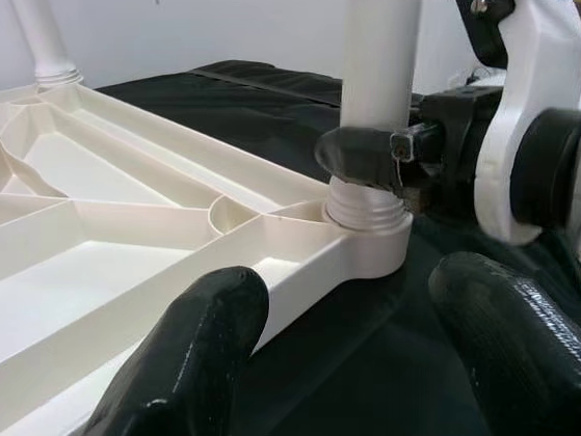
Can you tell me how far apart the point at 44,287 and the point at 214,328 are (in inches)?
7.96

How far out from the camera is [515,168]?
145 mm

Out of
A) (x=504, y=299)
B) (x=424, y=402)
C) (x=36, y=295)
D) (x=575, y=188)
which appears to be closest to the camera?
(x=504, y=299)

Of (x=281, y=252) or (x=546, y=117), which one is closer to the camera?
(x=546, y=117)

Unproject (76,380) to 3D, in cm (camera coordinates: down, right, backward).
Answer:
(6.8, -8.9, -18.0)

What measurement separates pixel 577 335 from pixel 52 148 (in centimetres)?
43.3

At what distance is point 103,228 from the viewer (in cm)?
26.3

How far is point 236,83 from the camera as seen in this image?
593mm

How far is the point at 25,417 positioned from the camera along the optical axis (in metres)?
0.168

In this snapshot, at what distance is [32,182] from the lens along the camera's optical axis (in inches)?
12.72

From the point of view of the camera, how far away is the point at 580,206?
0.439 feet

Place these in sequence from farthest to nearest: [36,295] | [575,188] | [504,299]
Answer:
1. [36,295]
2. [575,188]
3. [504,299]

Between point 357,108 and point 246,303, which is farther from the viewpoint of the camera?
point 357,108

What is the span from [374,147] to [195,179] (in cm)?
15.9

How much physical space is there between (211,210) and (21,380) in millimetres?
127

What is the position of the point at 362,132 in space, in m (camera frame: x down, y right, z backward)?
(-0.038, 0.033, -0.187)

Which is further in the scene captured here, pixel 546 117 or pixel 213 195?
pixel 213 195

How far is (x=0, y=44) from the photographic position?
1.563 ft

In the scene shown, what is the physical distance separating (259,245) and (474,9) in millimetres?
154

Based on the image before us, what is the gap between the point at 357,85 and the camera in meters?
0.194

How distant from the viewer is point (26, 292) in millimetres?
233

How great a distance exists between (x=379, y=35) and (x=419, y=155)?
59 mm

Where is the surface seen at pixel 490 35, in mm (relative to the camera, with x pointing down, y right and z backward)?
(-70, 76, -157)
